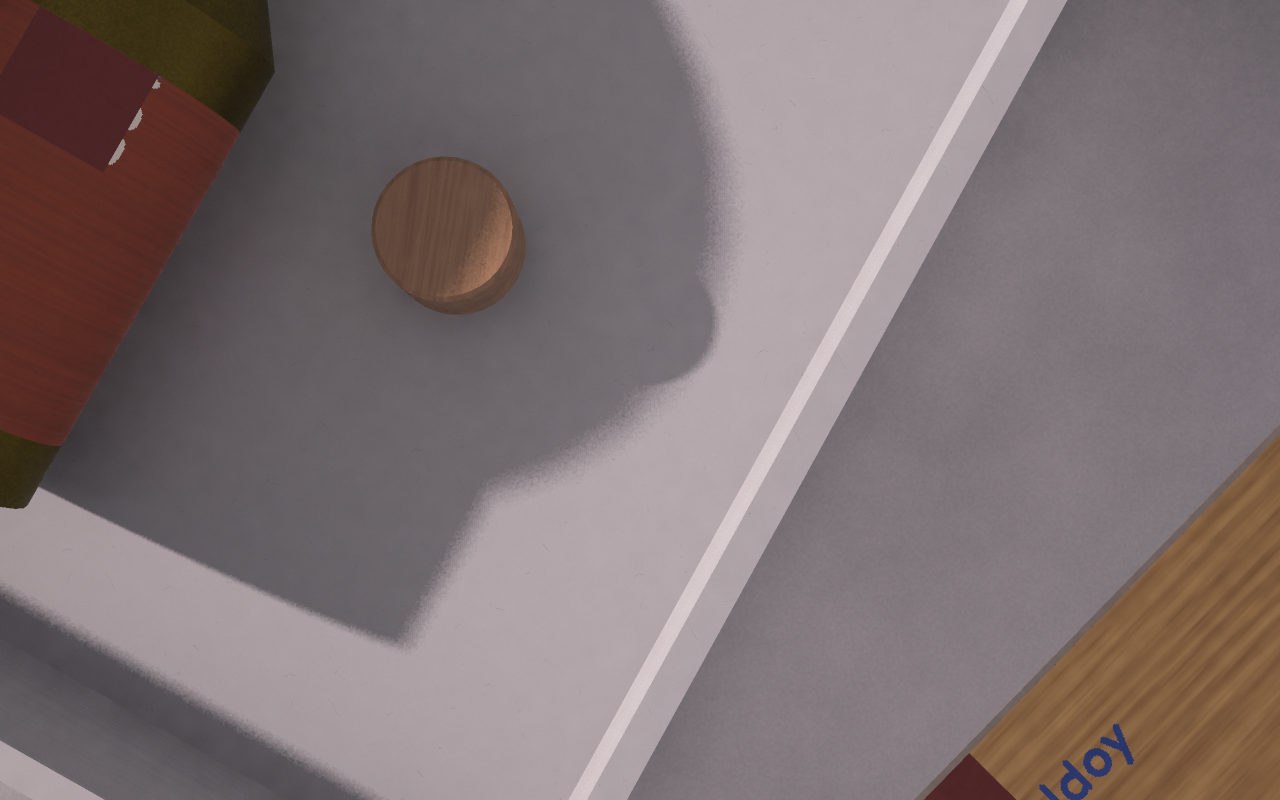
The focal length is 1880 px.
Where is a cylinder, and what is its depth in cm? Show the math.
Location: (449, 235)
Opposite edges: (412, 164), (484, 308)
Size in the image = √((484 − 412)² + (308 − 164)²) = 161 px
True size ≈ 3.6 cm
Distance from the camera = focal length × true size ÷ size in the image = 1880 × 3.6 ÷ 161 = 42.0 cm
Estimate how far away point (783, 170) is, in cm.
42.8
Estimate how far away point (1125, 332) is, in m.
0.43
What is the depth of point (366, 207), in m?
0.43
